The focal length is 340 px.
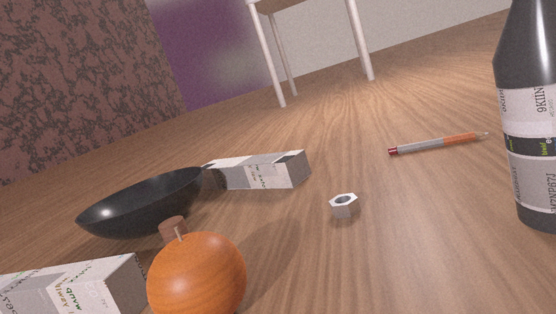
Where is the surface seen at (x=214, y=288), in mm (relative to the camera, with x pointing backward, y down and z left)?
(-211, 81, 39)

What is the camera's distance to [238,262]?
0.231 meters

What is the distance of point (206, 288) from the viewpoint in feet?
0.684

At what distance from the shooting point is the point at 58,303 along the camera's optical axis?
0.280 m

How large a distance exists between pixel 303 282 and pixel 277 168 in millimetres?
218

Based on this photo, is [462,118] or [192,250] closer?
[192,250]

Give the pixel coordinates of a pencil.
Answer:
(435,142)

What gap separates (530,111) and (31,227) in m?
0.899

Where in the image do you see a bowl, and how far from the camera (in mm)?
[138, 197], 550 mm

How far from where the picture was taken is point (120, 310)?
0.867 ft

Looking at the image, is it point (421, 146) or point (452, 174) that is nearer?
point (452, 174)

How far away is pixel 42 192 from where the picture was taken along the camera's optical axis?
1.300 metres

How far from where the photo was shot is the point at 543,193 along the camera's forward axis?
211 millimetres

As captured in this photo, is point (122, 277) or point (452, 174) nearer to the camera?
point (122, 277)

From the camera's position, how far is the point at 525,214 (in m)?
0.229

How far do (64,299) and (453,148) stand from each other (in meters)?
0.420

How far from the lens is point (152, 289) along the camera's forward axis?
0.706ft

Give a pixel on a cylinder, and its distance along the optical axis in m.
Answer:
(169, 228), 0.385 m

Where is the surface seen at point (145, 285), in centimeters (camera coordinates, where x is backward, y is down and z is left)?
(-29.3, 11.0, 11.3)

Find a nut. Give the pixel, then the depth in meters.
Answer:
[345, 207], 0.321 meters

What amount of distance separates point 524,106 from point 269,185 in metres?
0.324
